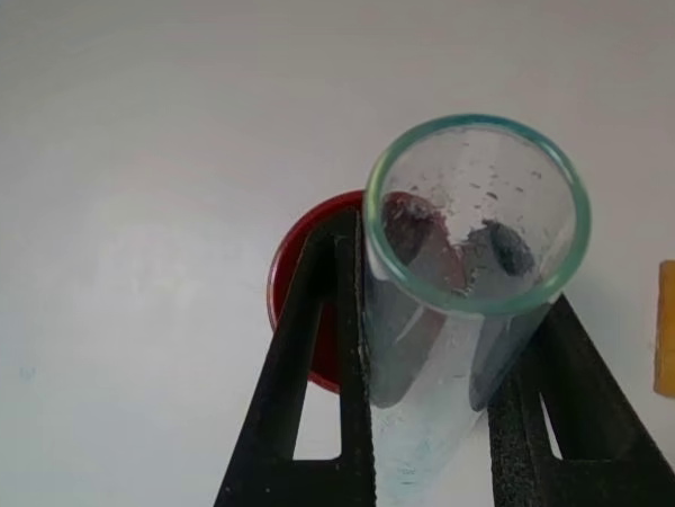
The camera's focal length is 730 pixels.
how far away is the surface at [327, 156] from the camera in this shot 39.7 centimeters
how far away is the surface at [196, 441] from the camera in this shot 38.1 centimeters
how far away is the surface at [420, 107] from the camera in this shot 39.3 centimeters
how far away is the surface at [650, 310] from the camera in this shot 35.2 centimeters
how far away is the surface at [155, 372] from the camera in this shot 39.2 centimeters
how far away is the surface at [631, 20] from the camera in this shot 38.0 centimeters
